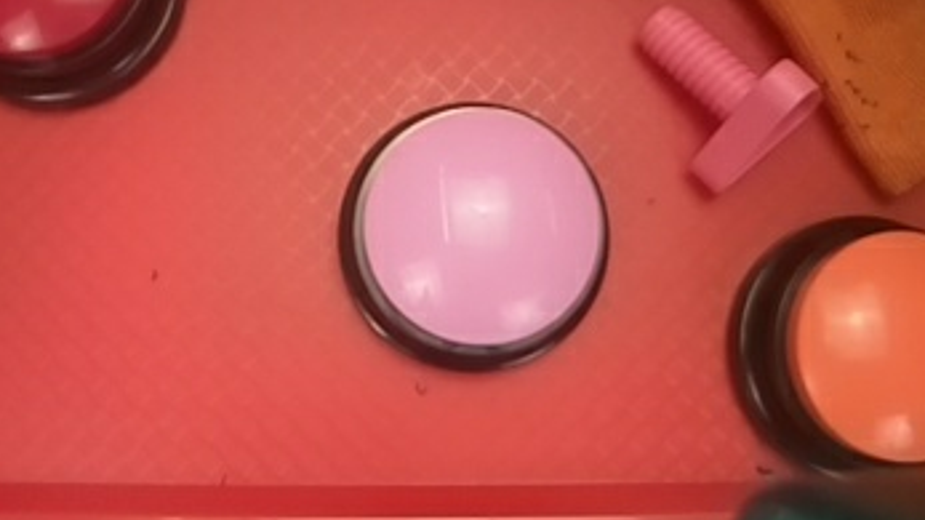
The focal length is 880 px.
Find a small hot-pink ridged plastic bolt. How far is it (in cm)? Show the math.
Pixel: (758, 110)
Edges: (653, 14), (772, 148)
Size in the image = √((772 − 653)² + (148 − 14)²) = 179 px
Physical size ≈ 6.2 cm
Depth = focal length × physical size / size in the image = 880 × 6.2 / 179 = 30.5 cm
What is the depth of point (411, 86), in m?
0.316
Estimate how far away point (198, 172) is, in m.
0.315
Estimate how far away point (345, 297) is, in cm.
31.3
